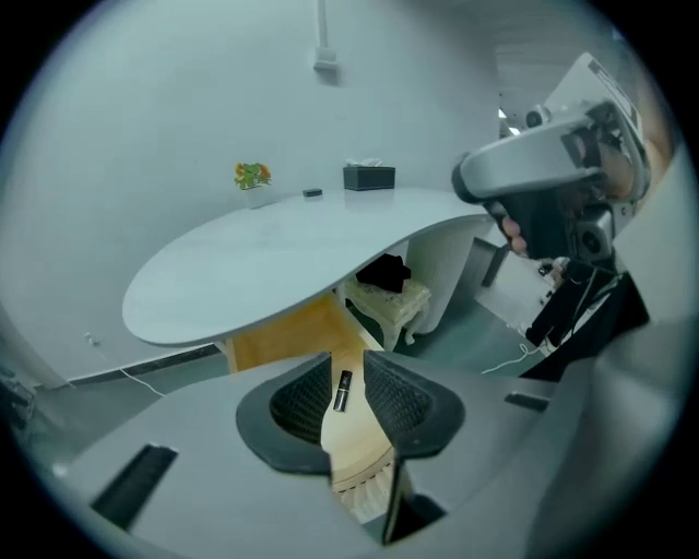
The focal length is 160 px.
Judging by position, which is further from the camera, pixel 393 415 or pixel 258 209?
pixel 258 209

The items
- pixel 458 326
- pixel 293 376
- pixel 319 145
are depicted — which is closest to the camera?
pixel 293 376

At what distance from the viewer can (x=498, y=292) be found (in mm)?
1489

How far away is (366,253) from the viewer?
21.5 centimetres

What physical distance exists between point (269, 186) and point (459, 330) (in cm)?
125.9

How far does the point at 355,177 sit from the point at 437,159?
2.237 ft

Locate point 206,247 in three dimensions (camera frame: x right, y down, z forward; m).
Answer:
(-0.280, -0.057, 0.266)

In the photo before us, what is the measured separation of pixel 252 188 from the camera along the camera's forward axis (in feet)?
1.489

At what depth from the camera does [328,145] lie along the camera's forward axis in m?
0.585

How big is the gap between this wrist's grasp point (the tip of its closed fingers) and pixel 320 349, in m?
0.252

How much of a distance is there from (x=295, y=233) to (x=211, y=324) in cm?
20.7

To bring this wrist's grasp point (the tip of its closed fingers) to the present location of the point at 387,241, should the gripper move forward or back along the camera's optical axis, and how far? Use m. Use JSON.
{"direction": "forward", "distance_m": 0.137}

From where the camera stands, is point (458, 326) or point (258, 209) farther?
point (458, 326)

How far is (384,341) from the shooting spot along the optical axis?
0.619 m

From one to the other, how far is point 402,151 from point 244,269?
948 millimetres

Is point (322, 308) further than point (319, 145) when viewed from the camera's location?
No

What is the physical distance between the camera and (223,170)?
18.05 inches

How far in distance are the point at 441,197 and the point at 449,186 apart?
62.2 cm

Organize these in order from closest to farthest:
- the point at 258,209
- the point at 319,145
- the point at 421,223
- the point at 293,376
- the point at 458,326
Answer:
1. the point at 293,376
2. the point at 421,223
3. the point at 258,209
4. the point at 319,145
5. the point at 458,326

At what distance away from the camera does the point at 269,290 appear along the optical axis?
0.161 metres

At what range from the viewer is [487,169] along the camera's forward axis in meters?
0.065

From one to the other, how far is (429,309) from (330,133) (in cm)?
93.7

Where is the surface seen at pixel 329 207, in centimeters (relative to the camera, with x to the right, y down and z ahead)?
(-5.1, -18.5, 42.7)

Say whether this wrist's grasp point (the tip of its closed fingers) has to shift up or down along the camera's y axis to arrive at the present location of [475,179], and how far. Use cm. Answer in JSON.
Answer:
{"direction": "up", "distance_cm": 10.8}

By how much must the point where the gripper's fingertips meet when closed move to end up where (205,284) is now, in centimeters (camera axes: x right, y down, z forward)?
(-18.8, -4.2, 6.0)

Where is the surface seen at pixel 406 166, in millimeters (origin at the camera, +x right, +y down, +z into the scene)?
(326, -610, 789)

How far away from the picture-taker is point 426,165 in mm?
837
